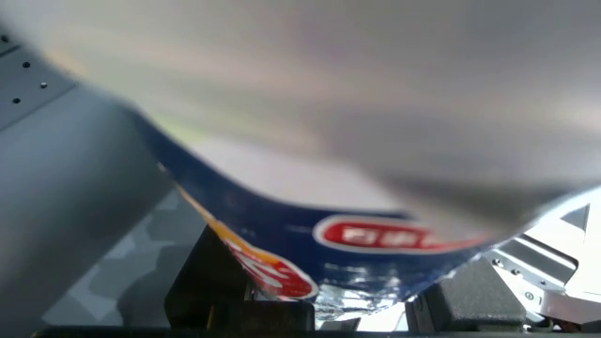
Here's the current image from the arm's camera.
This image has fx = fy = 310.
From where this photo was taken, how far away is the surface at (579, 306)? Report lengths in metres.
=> 0.311
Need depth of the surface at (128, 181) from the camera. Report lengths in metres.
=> 0.262
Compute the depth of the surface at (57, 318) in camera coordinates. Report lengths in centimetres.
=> 20.7
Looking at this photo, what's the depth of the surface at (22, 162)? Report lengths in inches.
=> 10.1
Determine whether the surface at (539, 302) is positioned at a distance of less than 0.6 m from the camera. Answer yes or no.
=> yes
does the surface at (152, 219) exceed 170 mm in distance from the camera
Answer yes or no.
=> yes
